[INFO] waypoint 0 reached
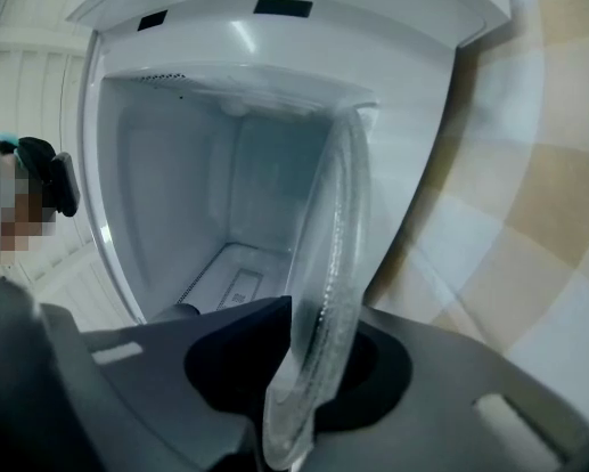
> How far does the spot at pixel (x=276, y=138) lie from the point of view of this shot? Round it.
28 cm.
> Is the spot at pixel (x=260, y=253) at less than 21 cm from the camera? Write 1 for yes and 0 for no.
0
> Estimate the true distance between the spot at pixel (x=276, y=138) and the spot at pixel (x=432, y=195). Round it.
28 cm.
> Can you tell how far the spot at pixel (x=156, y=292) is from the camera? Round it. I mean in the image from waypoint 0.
20 cm.
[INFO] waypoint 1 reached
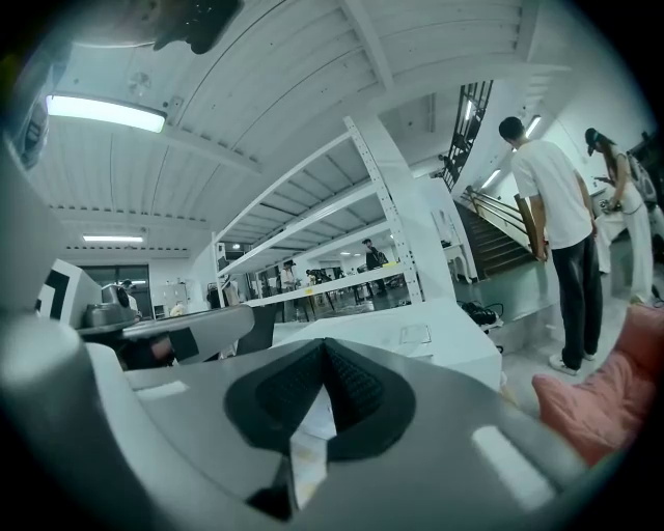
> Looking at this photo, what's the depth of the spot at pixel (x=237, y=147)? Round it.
152 cm.
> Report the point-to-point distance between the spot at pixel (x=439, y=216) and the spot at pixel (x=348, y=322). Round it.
311 cm.
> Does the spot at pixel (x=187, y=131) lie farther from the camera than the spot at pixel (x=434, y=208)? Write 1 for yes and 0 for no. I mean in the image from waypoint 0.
1
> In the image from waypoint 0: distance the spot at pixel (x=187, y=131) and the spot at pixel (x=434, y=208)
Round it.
27 cm.
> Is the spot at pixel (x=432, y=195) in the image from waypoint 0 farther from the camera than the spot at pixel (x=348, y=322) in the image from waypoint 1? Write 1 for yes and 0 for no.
0
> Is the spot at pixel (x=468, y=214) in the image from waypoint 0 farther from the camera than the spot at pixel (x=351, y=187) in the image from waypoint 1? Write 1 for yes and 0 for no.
0
